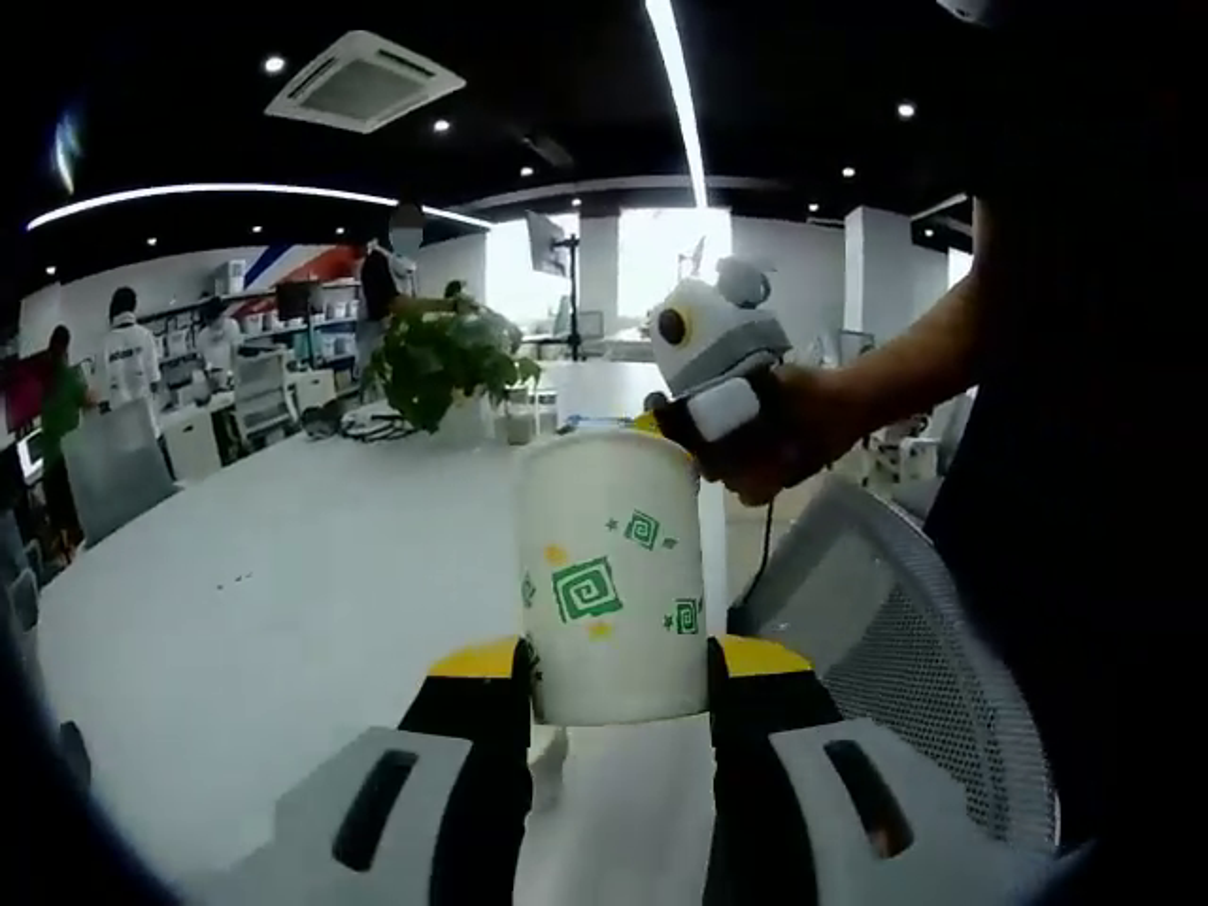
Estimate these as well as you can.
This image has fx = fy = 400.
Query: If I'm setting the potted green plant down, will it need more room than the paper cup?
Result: yes
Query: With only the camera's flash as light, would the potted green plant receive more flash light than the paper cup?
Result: no
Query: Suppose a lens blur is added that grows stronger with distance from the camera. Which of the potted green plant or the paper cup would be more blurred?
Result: the potted green plant
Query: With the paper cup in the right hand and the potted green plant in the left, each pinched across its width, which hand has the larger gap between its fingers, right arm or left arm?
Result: left arm
